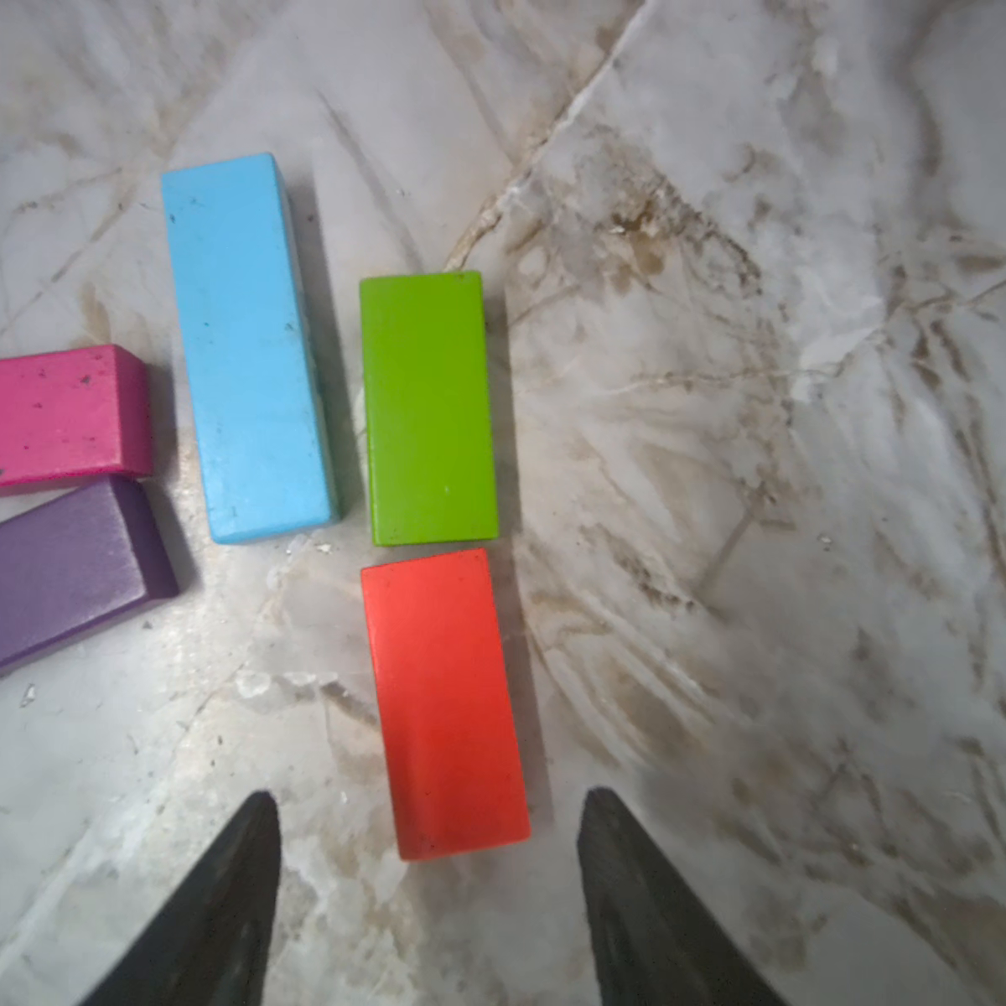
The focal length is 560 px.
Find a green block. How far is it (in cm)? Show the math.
Position in the image: (427, 405)
Opposite edges: (419, 275), (435, 543)
Size in pixels = √((435 - 419)² + (543 - 275)²) = 268 px
True size ≈ 5.9 cm
Distance from the camera = focal length · true size / size in pixels = 560 · 5.9 / 268 = 12.3 cm
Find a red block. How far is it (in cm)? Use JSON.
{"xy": [445, 696], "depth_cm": 12.6}
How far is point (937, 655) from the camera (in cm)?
13.9
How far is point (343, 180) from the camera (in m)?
0.152
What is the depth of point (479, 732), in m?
0.125
